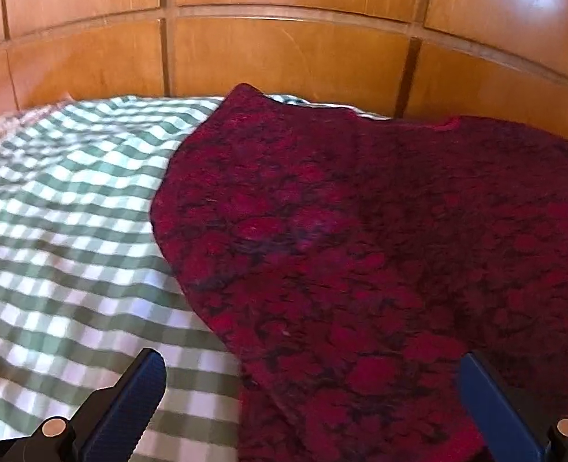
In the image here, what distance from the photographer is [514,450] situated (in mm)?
59

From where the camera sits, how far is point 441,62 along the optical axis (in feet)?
1.48

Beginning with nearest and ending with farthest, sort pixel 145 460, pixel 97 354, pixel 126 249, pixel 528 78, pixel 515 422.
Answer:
pixel 515 422 → pixel 145 460 → pixel 97 354 → pixel 126 249 → pixel 528 78

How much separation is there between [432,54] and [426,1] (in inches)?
3.29

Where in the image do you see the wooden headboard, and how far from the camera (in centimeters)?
(288, 41), 47.1 centimeters

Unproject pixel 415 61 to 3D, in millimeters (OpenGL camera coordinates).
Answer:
(188, 253, -459)

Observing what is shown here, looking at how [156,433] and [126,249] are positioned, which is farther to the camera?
[126,249]

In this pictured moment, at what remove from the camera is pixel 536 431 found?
0.183 feet

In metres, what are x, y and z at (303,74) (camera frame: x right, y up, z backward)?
(0.025, 0.234, -0.499)

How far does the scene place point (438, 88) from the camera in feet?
1.56

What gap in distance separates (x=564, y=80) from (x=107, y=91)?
775 mm

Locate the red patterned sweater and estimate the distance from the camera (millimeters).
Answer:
(398, 260), 226 millimeters

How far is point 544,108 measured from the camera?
17.89 inches

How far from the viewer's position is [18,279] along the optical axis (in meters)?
0.22

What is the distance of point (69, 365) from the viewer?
0.17 metres

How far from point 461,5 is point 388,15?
0.364ft

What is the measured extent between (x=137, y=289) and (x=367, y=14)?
452 millimetres

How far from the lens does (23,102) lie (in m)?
0.55

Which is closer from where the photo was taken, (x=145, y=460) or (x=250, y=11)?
(x=145, y=460)
